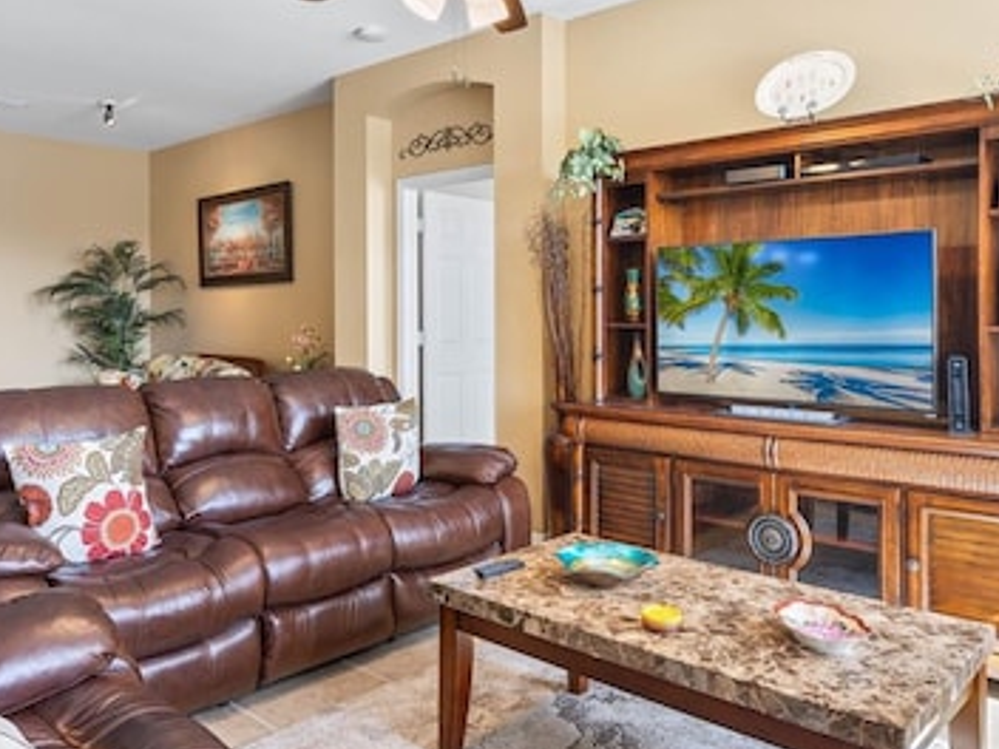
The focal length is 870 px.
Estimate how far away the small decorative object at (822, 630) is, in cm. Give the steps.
Opposite edges: (778, 605), (861, 647)
True size ≈ 20.9 cm
Size in the image = √((861 - 778)² + (647 - 605)²) = 93 px
Depth = focal length · true size / size in the image = 870 · 20.9 / 93 = 195.5 cm
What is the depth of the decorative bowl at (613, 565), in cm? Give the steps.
Opposite edges: (554, 558), (657, 566)
True size ≈ 28.6 cm
Size in the image = √((657 - 554)² + (566 - 558)²) = 103 px
Depth = focal length · true size / size in the image = 870 · 28.6 / 103 = 241.6 cm
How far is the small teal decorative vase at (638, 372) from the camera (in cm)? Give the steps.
Opposite edges: (637, 339), (637, 400)
True size ≈ 28.6 cm
Size in the image = 400 - 339 = 61 px
Depth = focal length · true size / size in the image = 870 · 28.6 / 61 = 407.9 cm
